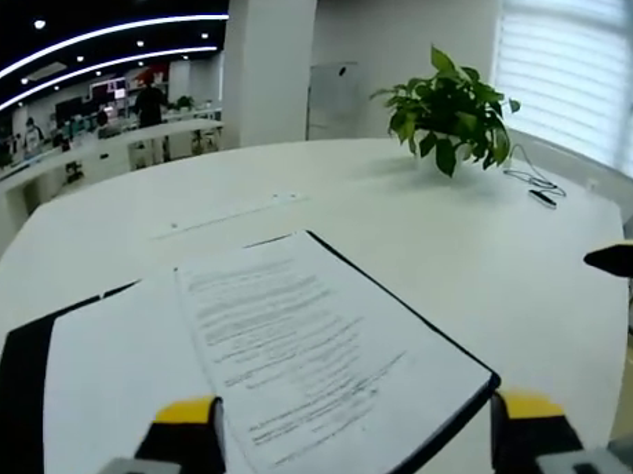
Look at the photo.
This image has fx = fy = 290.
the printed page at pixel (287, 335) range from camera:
23.2 cm.
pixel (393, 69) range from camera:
255.0 cm.
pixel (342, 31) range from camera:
296.9 cm.
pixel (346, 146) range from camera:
107.9 cm.
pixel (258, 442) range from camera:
14.7 cm.
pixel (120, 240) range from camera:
40.4 cm.
